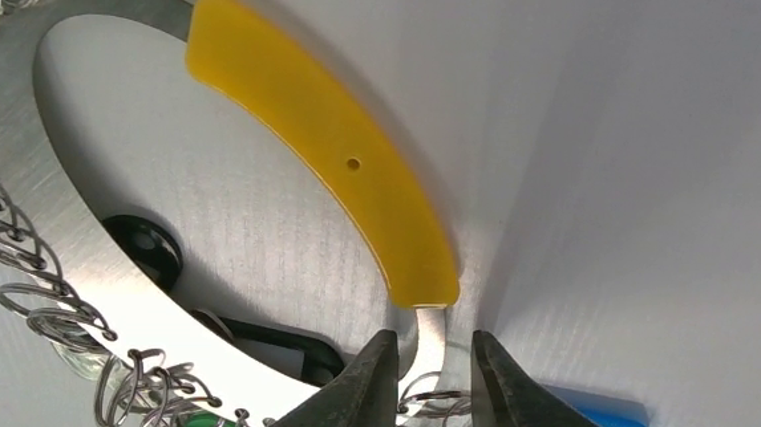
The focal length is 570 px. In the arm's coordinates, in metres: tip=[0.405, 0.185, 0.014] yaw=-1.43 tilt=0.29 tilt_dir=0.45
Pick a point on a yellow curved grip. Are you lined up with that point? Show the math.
Yellow curved grip: pixel (245, 57)
Where the gripper would land: (432, 337)
Error right in the image: about -0.035 m
Error up in the image: about 0.071 m
Image right, in the arm's axes = (cos(yaw), sin(yaw)) = (cos(-1.43), sin(-1.43)) = (0.140, -0.990)
Image up, in the arm's axes = (-sin(yaw), cos(yaw)) = (0.990, 0.140)
Move = error right * image right + error up * image up = -0.035 * (0.140, -0.990) + 0.071 * (0.990, 0.140) = (0.065, 0.045) m
New position = tip + move = (0.405, 0.185) + (0.065, 0.045) = (0.470, 0.230) m
Distance to move = sqrt(0.065^2 + 0.045^2) = 0.079 m
Lined up (within 0.02 m)? 0.079 >= 0.02, so no
